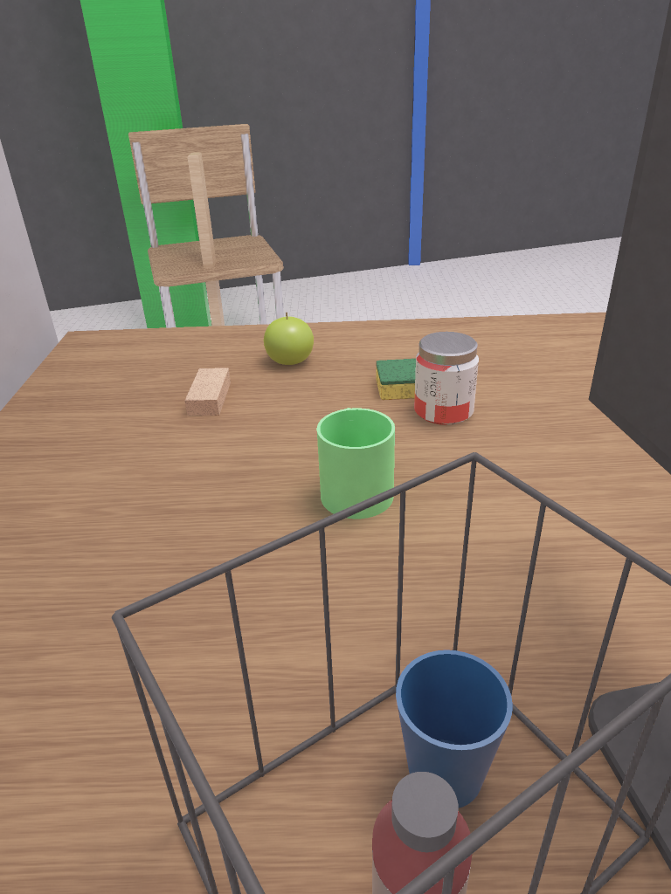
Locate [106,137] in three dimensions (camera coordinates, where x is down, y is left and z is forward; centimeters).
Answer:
(-138.2, 102.3, 288.7)

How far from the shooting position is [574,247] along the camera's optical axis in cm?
379.5

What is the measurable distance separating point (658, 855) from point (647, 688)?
4.34 inches

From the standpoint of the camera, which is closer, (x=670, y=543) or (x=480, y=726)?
(x=480, y=726)

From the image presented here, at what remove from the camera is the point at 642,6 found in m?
3.274

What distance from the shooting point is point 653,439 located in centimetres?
45.8

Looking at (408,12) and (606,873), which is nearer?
(606,873)

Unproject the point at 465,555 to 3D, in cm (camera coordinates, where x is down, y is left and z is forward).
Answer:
(7.4, -8.8, 44.0)

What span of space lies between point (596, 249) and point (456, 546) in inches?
144.30

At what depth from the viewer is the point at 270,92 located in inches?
117.49

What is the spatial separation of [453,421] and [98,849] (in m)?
0.551

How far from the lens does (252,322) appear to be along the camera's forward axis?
2986 mm

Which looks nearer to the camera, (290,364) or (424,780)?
(424,780)

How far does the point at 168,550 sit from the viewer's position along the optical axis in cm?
61.0

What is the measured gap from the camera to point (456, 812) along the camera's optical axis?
0.292 metres

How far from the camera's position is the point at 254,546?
61.1 centimetres

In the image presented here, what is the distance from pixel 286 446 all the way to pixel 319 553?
0.189 m
